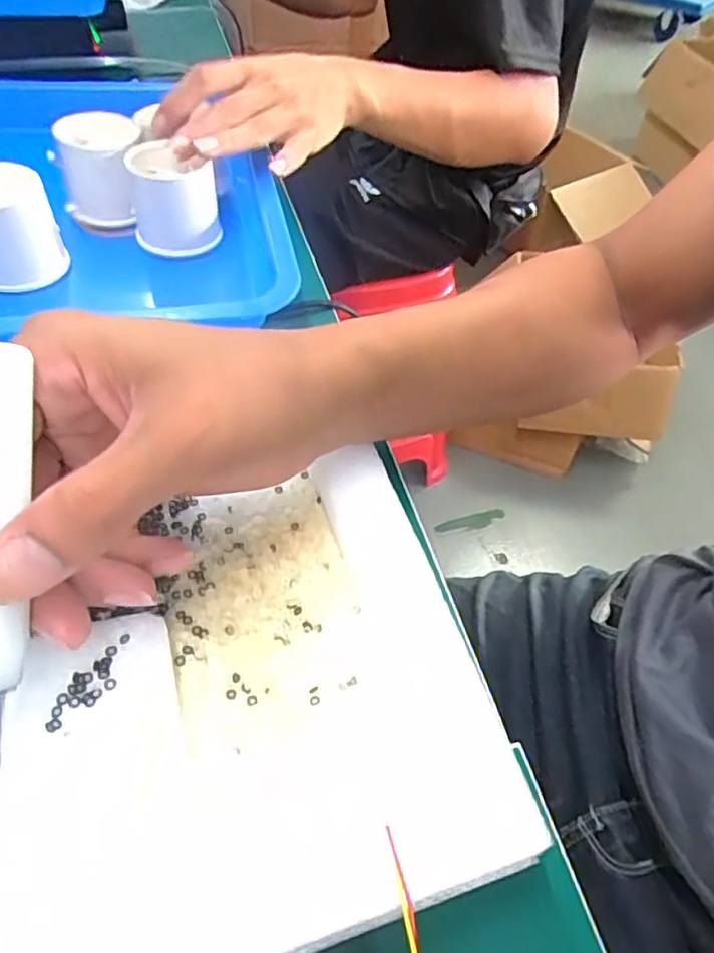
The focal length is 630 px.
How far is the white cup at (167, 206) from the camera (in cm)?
39.7
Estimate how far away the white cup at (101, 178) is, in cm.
40.8
